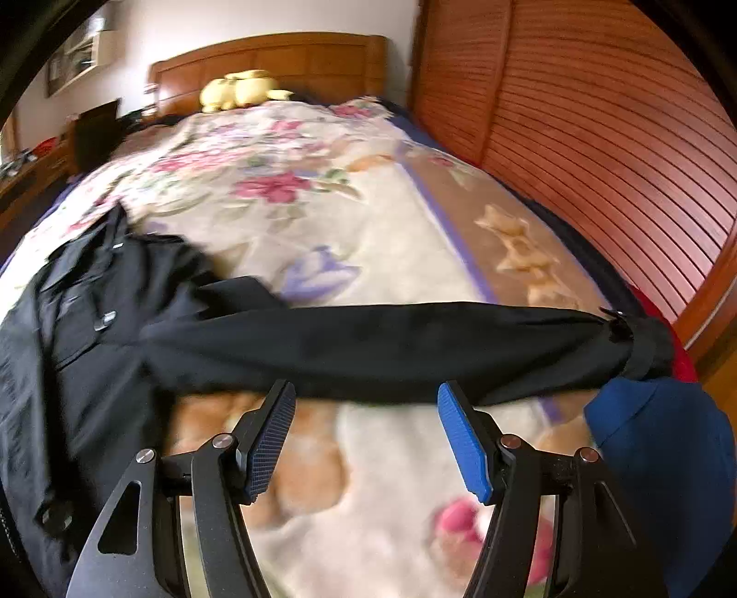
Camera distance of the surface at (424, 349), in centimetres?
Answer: 18.1 centimetres
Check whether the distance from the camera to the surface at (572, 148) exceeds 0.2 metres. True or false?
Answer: true
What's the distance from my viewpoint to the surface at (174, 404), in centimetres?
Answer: 16.3 centimetres
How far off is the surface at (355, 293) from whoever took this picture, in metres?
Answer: 0.237 metres
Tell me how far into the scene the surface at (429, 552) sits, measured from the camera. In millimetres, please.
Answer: 114 millimetres
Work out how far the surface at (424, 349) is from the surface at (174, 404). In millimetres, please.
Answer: 180 millimetres
